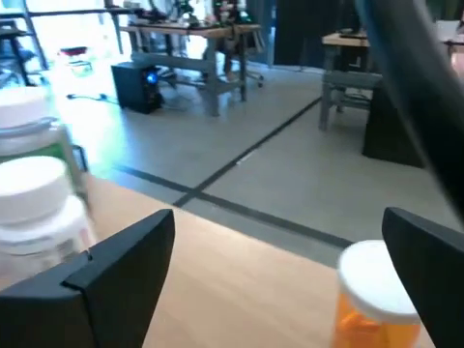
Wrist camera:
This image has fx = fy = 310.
Q1. What vertical direction in the picture is the white ridged cap at [8, 107] from the orange bottle at [377, 319], up or down?
A1. Up.

Q2. Across the image, toward the white ridged cap at [8, 107], which way does the orange bottle at [377, 319] need to go? Left or right?
A2. Left.

Q3. Is the white ridged cap at [8, 107] a place that the orange bottle at [377, 319] reaches by moving closer to the camera or farther from the camera?
A3. Farther.

